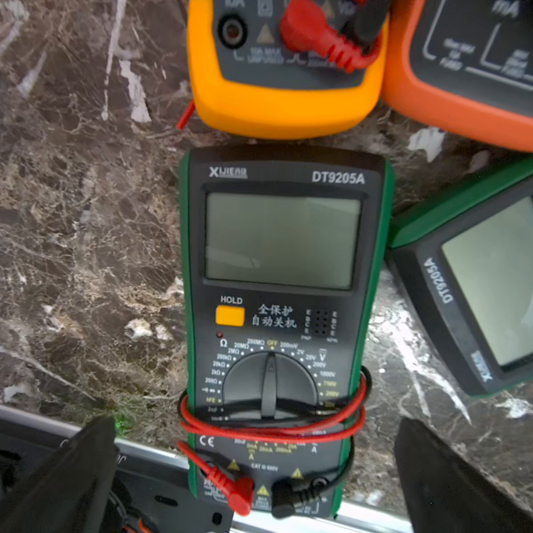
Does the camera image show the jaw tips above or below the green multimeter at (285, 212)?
Below.
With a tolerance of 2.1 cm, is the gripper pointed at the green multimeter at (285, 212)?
No.
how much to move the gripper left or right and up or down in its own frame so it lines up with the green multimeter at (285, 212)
1.3 cm right / 5.2 cm up.
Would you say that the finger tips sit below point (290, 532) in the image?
No.
